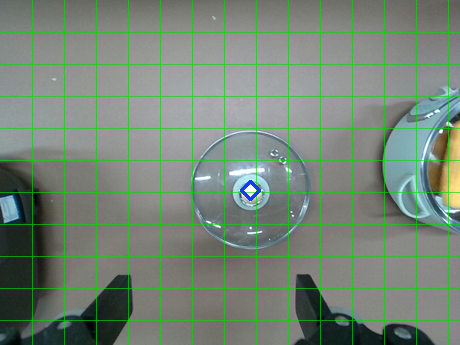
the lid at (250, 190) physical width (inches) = 9.2
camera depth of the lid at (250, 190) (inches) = 19.8
